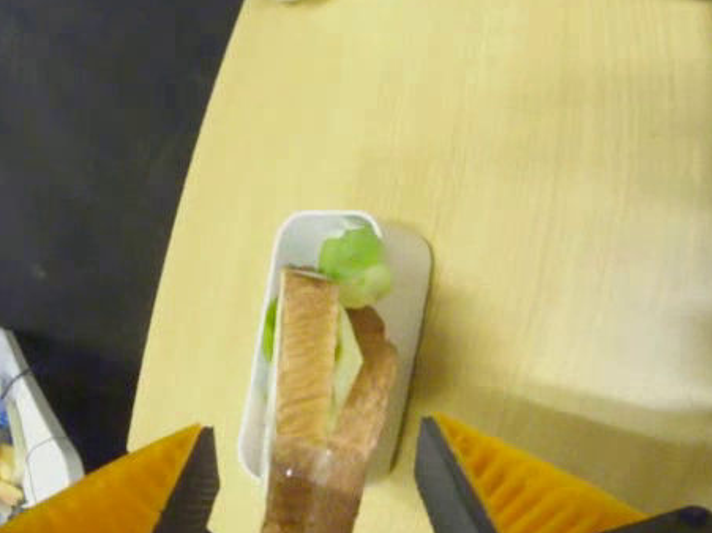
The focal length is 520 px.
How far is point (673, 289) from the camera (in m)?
0.16
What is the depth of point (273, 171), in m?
0.35
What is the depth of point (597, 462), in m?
0.17
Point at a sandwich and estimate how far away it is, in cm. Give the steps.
Location: (326, 346)
Endpoints: (268, 391), (390, 392)
Size in the image = sqrt((390 - 268)^2 + (392 - 391)^2) = 122 px
True size: about 3.5 cm
Depth = focal length * true size / size in the image = 520 * 3.5 / 122 = 14.9 cm
